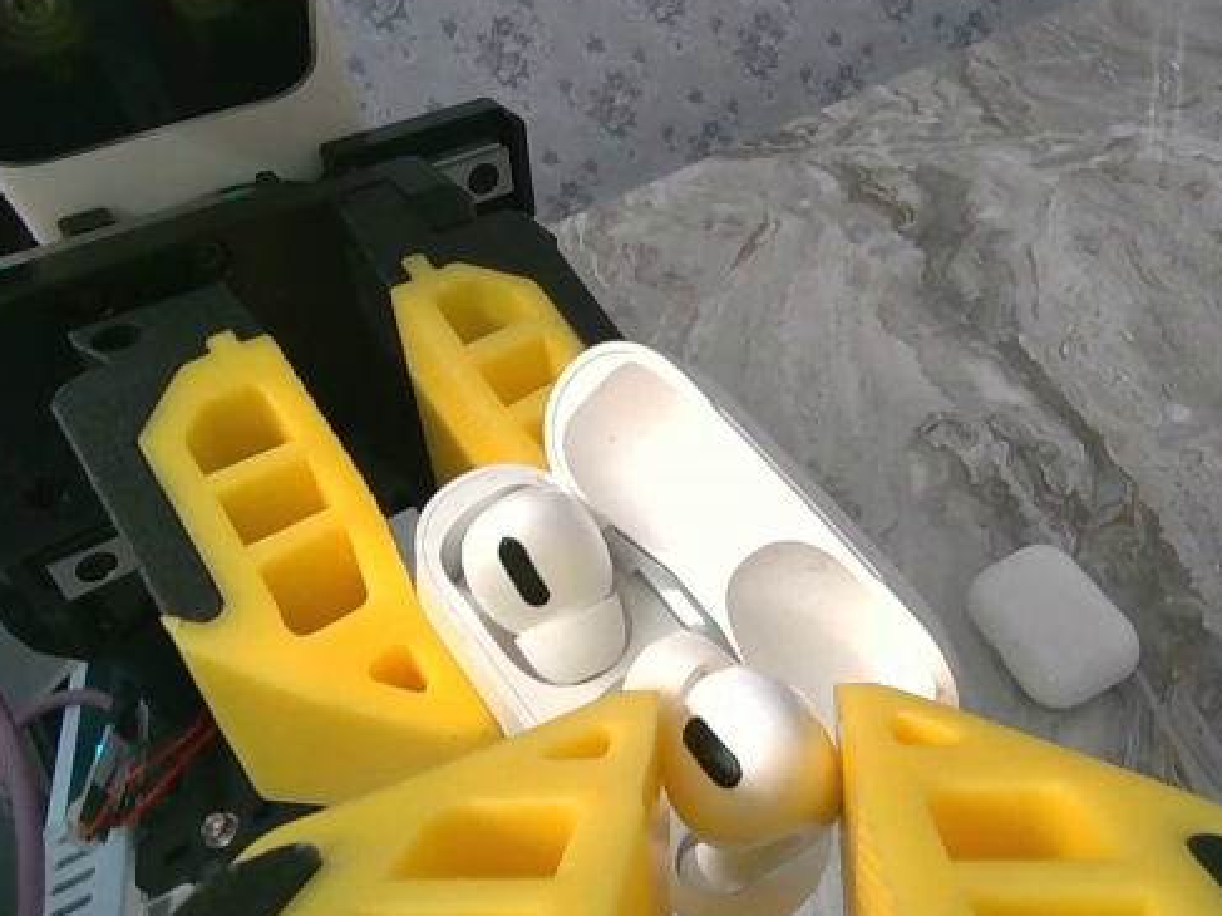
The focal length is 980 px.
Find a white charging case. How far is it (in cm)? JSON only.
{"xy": [663, 458], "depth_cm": 11.1}
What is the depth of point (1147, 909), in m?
0.058
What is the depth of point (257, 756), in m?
0.112
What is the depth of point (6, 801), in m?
0.421
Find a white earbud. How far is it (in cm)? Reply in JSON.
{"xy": [533, 553], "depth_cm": 10.4}
